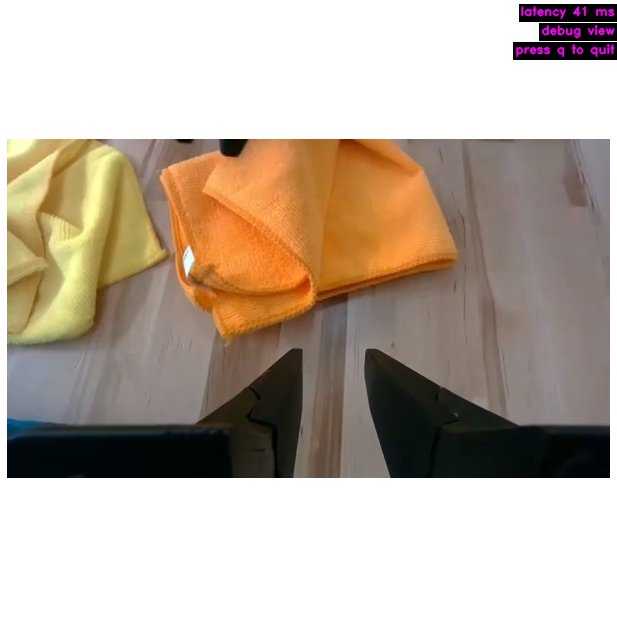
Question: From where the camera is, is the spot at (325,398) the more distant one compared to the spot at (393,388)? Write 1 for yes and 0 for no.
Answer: 1

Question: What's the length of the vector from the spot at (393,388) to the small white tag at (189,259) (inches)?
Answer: 6.4 inches

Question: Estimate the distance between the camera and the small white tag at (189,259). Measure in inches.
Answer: 7.7 inches

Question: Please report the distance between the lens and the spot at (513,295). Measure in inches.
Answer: 8.1 inches

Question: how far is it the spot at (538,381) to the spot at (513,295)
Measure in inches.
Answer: 2.2 inches

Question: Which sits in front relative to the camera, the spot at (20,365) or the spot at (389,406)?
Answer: The spot at (389,406)

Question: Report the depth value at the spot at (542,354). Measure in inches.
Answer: 7.5 inches

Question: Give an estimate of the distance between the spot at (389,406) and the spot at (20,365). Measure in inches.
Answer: 9.7 inches

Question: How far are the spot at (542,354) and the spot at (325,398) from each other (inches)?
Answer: 5.5 inches

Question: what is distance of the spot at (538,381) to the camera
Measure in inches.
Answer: 7.3 inches

